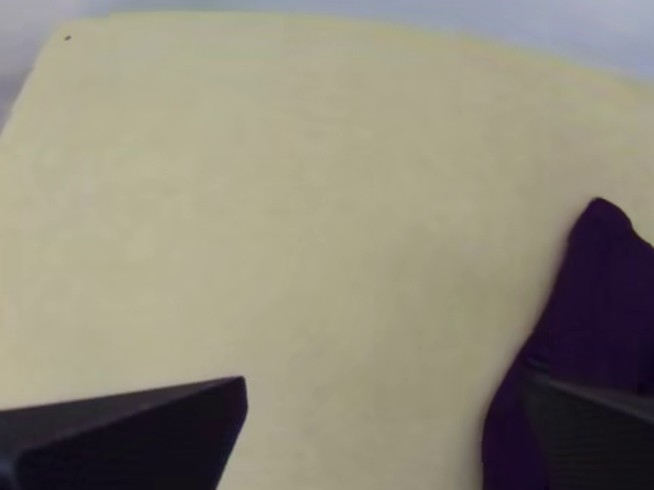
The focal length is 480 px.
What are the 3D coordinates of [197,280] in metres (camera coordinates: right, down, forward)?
(-0.084, 0.022, 0.297)

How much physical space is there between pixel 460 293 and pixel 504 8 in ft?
1.10

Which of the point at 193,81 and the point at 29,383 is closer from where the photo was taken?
the point at 29,383

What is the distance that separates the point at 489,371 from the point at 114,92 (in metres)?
0.36

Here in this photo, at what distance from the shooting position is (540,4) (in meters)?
0.42

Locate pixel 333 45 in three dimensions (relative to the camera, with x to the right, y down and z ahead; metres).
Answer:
(0.002, -0.171, 0.383)

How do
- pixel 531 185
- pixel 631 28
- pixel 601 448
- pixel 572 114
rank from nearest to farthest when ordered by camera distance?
pixel 601 448 < pixel 531 185 < pixel 572 114 < pixel 631 28

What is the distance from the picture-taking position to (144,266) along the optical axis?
0.30 m

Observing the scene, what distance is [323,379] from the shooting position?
0.28 metres

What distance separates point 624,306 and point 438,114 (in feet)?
0.67

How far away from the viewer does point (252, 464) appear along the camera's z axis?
0.25 m

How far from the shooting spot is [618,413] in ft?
0.21

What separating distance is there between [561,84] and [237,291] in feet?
1.10

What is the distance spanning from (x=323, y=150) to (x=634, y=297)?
25.0 centimetres

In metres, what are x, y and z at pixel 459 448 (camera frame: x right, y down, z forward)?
(0.078, 0.123, 0.259)

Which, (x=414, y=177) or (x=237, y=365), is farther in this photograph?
(x=414, y=177)

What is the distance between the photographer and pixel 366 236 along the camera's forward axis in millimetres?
312

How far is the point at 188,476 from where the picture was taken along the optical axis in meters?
0.08

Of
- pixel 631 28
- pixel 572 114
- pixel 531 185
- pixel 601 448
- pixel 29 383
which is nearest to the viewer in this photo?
pixel 601 448

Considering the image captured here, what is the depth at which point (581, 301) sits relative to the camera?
0.932ft

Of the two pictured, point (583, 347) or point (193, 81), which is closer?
point (583, 347)

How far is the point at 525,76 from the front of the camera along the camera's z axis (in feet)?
1.25

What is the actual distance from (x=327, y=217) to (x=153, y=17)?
0.28m
